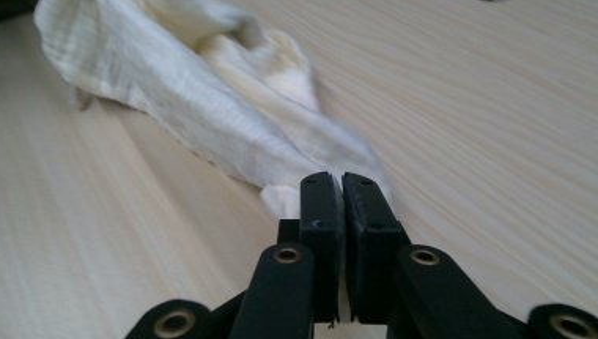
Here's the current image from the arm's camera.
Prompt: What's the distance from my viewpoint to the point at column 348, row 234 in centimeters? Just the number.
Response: 8.2

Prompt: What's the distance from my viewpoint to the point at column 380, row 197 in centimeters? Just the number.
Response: 8.7

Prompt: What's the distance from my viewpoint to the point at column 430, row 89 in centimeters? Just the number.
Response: 25.1

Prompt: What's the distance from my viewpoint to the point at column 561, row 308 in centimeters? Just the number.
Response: 5.6

